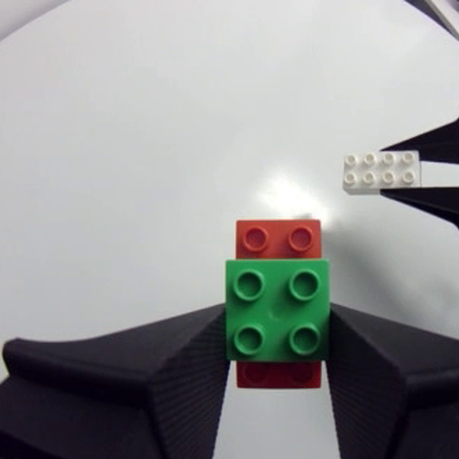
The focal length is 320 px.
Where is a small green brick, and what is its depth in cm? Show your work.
Position in the image: (276, 289)
Edges: (226, 310), (329, 310)
Apparent size = 329 - 226 = 103 px
Actual size ≈ 3.2 cm
Depth = focal length × actual size / apparent size = 320 × 3.2 / 103 = 9.9 cm
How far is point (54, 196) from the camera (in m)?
0.24
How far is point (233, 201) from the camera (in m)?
0.29
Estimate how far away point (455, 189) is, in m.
0.20
